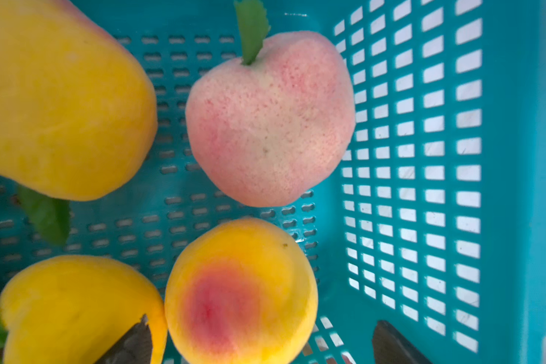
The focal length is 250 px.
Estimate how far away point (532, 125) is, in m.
0.09
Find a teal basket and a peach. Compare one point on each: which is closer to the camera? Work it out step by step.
Teal basket: at (423, 231), depth ≈ 12.5 cm
Peach: at (241, 304), depth ≈ 9.6 cm
Depths: 9.6 < 12.5
Closer: peach
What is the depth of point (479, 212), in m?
0.10
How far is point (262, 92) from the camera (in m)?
0.09
